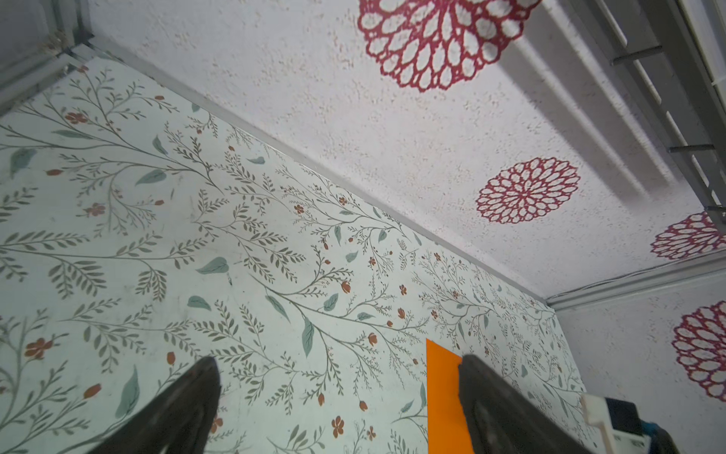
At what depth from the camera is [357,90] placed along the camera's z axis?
38.2 cm

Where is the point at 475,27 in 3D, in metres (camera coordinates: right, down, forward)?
(0.169, -0.230, 0.316)

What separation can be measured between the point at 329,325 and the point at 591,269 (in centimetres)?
75.2

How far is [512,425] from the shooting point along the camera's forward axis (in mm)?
66

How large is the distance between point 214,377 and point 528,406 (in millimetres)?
97

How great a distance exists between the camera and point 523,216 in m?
0.54

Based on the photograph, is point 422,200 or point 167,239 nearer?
point 167,239

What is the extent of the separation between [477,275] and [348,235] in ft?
1.18

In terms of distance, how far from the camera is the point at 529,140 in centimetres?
41.9

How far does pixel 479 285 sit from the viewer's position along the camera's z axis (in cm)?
56.9

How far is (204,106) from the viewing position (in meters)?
0.38

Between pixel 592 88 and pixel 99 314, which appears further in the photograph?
pixel 592 88

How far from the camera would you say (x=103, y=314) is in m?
0.21

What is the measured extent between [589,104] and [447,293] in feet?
1.15

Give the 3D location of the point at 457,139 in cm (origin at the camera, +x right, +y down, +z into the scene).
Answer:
(19.7, -13.5, 42.9)

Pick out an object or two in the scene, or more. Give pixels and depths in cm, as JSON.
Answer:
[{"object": "orange strip", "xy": [441, 392], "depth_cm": 37.1}]

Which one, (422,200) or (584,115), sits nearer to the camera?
(584,115)

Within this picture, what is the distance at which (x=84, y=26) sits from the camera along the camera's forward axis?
0.33 metres
